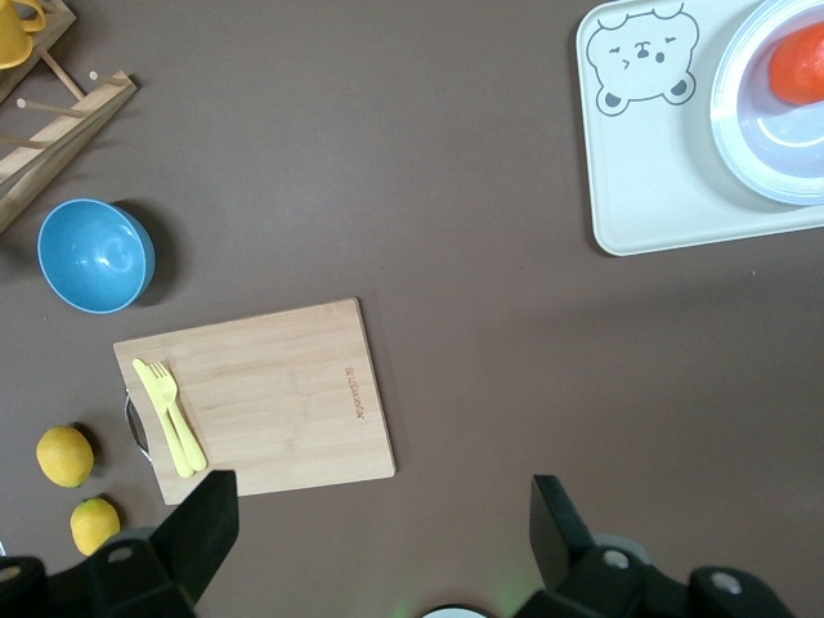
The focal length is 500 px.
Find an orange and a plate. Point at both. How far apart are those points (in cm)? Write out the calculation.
Orange: pixel (801, 66), depth ≈ 48.2 cm
Plate: pixel (760, 148), depth ≈ 54.0 cm
Offset across the image ≈ 6.0 cm
Depth offset = 54.0 - 48.2 = 5.8 cm
Distance = √(offset across the image² + depth offset²) = √(6.0² + 5.8²) = 8.3 cm
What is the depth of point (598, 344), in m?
0.602
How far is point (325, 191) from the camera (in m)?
0.594
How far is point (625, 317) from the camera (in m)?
0.592
